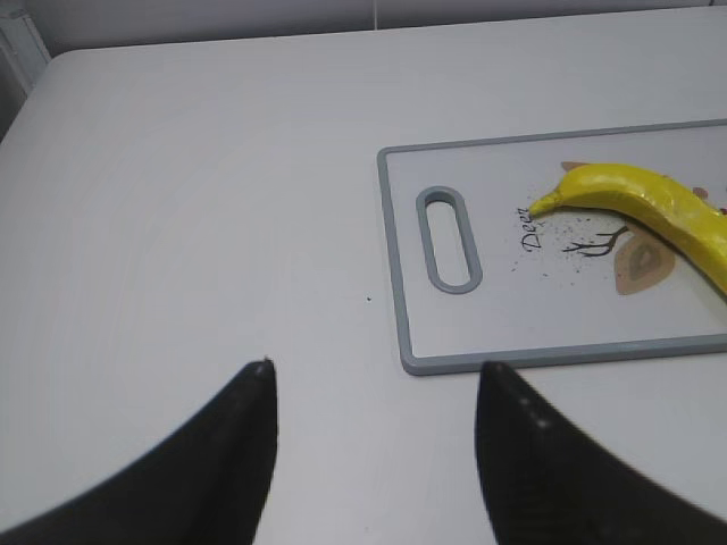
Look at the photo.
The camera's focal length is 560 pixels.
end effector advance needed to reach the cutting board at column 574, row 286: 271 millimeters
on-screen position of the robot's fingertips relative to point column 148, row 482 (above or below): above
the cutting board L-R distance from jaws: 146 millimeters to the right
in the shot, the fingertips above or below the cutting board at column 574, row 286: below
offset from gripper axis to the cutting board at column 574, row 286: 146 millimeters to the right, 91 millimeters down
